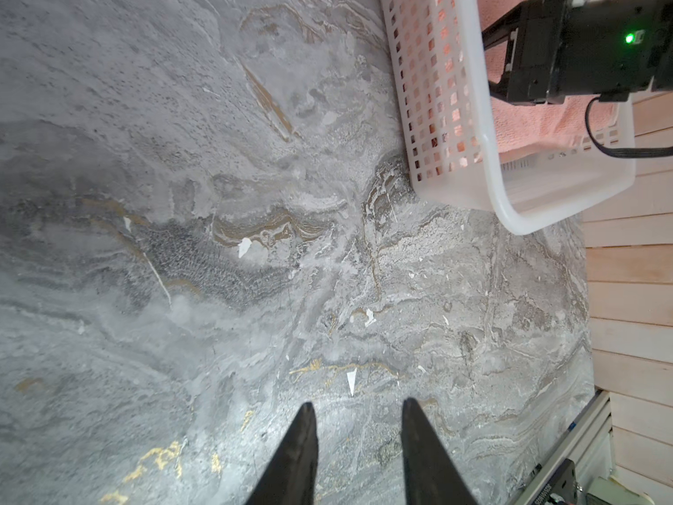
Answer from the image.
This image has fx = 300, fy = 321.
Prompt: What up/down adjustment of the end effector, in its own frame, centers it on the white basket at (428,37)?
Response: Move the gripper 119 mm up.

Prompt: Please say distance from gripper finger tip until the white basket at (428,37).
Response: That's about 251 mm.

